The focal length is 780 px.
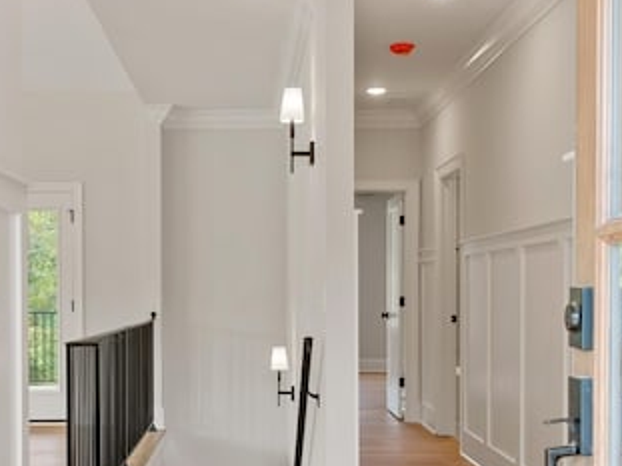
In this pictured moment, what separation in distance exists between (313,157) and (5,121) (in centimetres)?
178

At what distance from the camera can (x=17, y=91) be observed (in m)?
2.35

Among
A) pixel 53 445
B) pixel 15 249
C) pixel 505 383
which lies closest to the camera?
pixel 15 249

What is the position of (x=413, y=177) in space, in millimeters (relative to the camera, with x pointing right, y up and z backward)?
(884, 477, -6980)

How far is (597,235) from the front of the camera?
1124 millimetres

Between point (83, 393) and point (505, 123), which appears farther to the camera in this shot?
point (505, 123)

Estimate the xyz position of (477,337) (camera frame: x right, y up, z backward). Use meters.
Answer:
(1.11, -0.71, -5.27)

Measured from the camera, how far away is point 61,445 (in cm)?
565

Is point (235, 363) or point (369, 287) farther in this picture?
point (369, 287)

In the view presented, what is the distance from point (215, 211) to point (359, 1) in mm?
2901

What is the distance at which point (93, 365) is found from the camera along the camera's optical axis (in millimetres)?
3789

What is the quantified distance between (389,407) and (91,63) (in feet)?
14.2

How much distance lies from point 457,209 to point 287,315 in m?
1.60

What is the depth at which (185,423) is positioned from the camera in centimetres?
661

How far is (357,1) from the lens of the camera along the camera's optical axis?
427cm

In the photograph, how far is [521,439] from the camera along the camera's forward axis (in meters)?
4.35

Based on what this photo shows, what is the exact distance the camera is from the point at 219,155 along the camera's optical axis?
6808 millimetres

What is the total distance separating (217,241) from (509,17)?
3195mm

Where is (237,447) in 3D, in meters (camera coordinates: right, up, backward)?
(-0.64, -1.85, -6.56)

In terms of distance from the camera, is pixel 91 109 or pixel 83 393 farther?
pixel 91 109

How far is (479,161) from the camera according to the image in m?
5.32

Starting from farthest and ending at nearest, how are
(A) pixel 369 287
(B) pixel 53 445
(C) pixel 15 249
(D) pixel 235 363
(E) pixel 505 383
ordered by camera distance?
(A) pixel 369 287, (D) pixel 235 363, (B) pixel 53 445, (E) pixel 505 383, (C) pixel 15 249

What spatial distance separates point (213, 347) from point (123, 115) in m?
2.15
